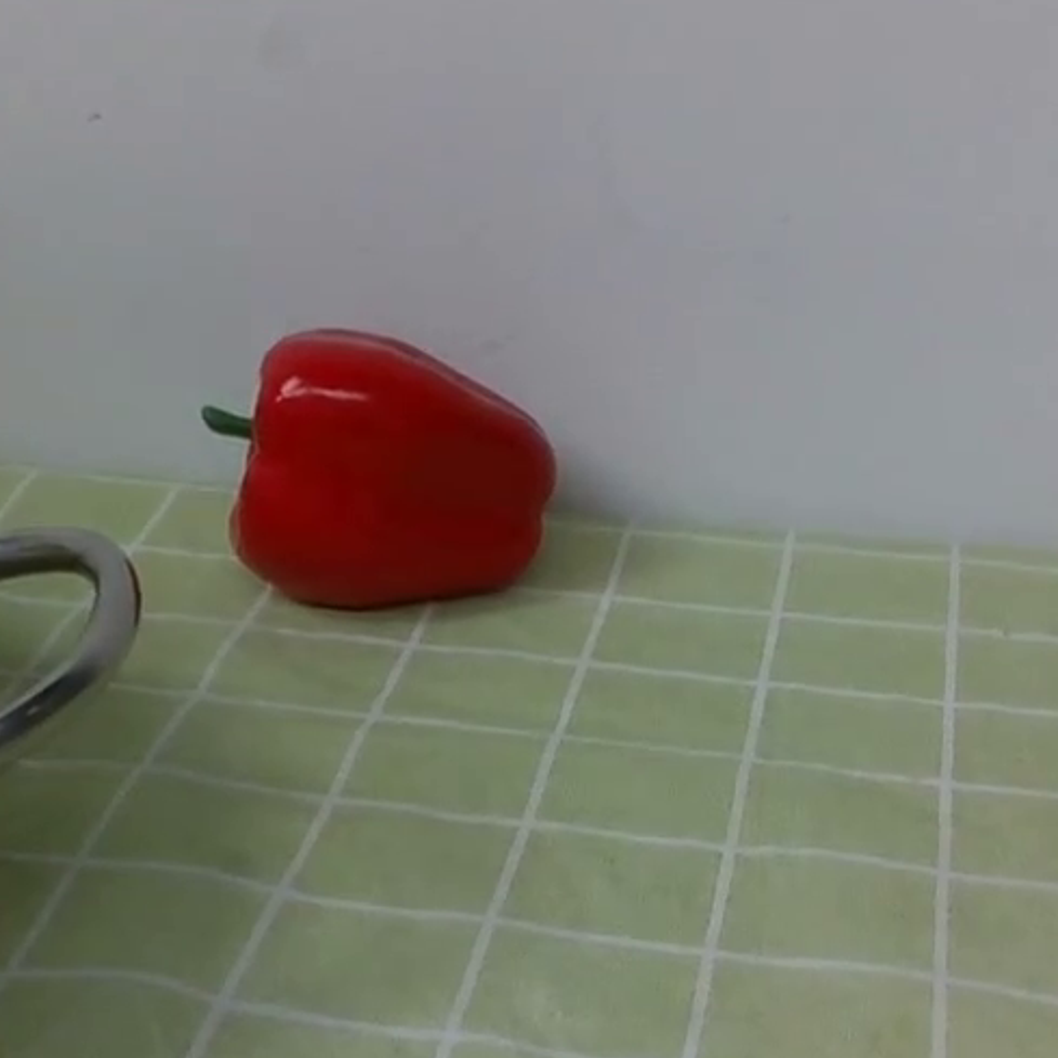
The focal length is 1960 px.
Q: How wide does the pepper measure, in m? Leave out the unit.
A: 0.088
